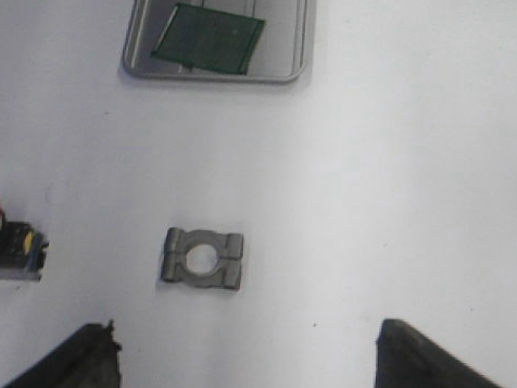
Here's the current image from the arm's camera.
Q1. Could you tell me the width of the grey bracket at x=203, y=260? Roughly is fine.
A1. about 5 cm

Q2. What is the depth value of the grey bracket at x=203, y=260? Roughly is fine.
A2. about 36 cm

